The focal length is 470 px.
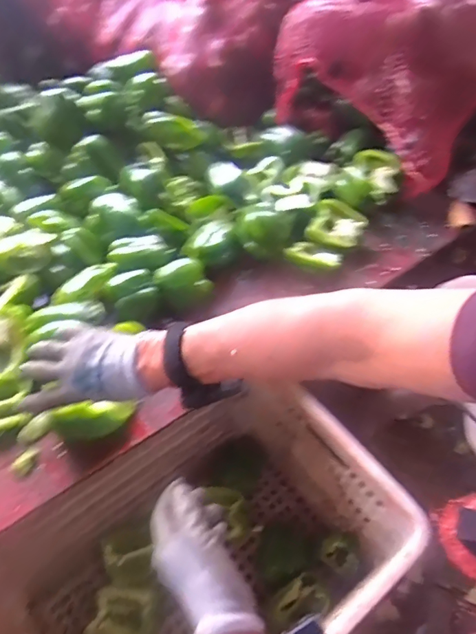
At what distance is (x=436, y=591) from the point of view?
870mm

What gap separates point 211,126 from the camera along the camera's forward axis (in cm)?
101.7

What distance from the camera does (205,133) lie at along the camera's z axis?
1.005 m

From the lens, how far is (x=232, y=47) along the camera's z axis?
3.420ft

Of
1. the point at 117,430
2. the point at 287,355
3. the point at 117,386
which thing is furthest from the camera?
the point at 117,430

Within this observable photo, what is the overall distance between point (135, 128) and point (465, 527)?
0.893 meters

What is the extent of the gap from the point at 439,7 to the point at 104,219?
978mm

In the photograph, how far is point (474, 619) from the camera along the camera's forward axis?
0.847 meters

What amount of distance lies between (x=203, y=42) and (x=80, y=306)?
0.709 metres

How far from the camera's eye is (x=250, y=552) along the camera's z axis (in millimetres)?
878

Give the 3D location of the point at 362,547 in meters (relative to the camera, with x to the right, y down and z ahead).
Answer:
(0.213, 0.397, 0.814)

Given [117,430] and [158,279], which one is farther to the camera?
[158,279]

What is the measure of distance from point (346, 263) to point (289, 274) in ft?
0.344

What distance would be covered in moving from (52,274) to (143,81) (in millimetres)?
484

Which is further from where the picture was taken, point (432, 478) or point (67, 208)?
point (432, 478)

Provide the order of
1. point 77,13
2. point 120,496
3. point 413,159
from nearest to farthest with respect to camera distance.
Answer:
point 120,496 → point 413,159 → point 77,13

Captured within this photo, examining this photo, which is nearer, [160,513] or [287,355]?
[287,355]

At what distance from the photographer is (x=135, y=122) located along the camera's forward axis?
94.2 centimetres

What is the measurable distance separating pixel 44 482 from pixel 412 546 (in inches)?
18.38

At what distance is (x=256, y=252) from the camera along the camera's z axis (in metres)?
0.827

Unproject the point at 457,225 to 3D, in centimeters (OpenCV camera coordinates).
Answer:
(42.6, -17.7, 91.8)

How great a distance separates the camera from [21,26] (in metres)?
1.233

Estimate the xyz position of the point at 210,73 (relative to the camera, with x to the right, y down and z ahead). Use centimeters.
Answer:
(-6.1, -54.7, 106.3)
